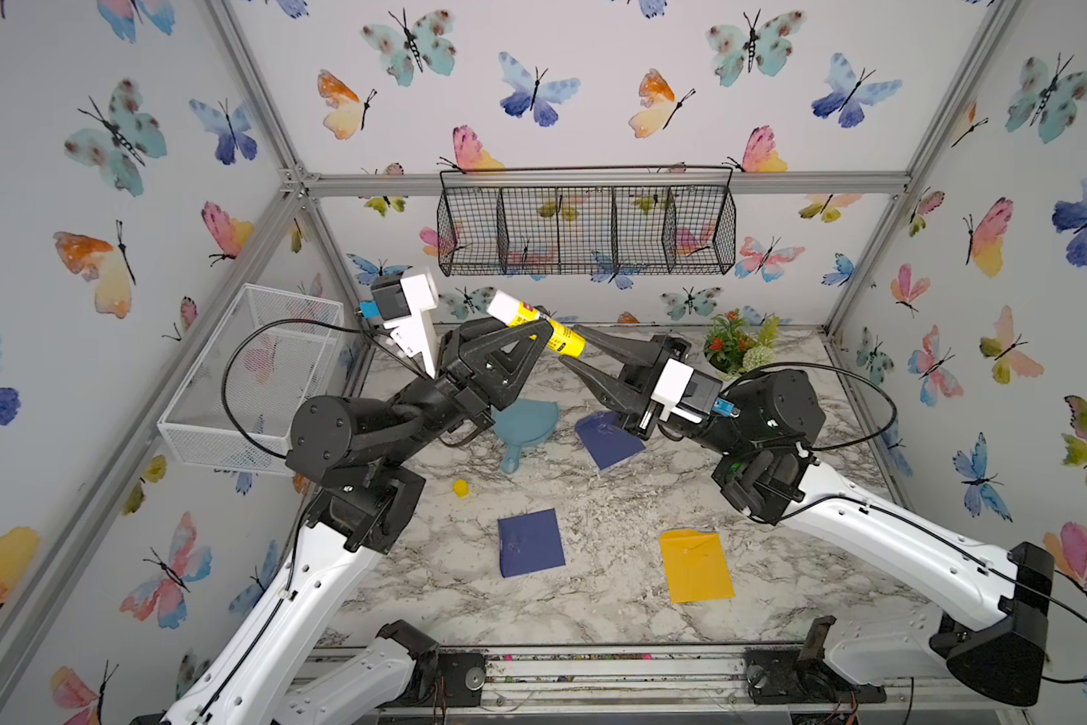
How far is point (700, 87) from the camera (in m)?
0.850
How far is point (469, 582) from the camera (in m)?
0.852
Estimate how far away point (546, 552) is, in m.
0.882
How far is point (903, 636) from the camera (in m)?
0.532
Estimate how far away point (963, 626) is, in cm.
42.9
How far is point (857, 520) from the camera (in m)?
0.452
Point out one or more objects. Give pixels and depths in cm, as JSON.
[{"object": "yellow envelope", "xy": [697, 569], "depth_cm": 86.6}, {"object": "aluminium base rail", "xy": [554, 680], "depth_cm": 76.5}, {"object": "dark blue envelope", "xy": [530, 543], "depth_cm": 89.2}]
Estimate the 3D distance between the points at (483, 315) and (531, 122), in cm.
49.7
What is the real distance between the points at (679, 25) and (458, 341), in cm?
68.4
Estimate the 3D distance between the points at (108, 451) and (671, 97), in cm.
95.7
